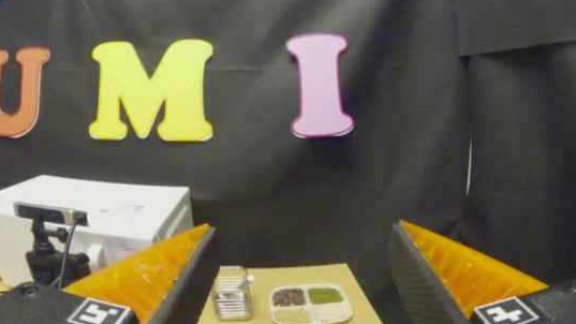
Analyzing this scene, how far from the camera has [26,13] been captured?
726 millimetres

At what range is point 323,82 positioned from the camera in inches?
33.91

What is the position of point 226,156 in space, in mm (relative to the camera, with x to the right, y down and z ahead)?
(-159, -14, 890)

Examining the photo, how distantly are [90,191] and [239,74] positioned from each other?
504 millimetres

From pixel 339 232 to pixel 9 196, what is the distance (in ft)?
2.805

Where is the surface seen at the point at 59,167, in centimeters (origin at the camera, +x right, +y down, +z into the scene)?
(-66.0, 5.5, 84.4)

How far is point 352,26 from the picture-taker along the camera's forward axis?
847 millimetres

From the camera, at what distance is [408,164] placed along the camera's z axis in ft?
3.121

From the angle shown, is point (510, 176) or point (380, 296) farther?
point (380, 296)

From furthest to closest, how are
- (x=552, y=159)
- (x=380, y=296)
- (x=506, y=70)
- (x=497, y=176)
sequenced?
1. (x=380, y=296)
2. (x=497, y=176)
3. (x=506, y=70)
4. (x=552, y=159)

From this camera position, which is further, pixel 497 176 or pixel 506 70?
pixel 497 176

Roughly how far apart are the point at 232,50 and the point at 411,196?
0.696 m

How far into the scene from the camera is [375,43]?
34.16 inches

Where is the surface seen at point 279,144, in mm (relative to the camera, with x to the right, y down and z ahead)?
(-22, -51, 892)

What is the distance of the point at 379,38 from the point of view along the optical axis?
0.865 metres

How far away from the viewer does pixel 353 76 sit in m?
0.871

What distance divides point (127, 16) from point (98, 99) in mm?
274

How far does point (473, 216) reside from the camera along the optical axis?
933 mm

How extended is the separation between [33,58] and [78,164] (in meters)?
0.383

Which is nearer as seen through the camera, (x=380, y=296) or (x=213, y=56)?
(x=213, y=56)

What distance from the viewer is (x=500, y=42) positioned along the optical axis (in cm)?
72.5

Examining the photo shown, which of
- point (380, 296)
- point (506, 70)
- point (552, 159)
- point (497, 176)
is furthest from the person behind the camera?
point (380, 296)

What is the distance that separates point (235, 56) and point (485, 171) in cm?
79.2
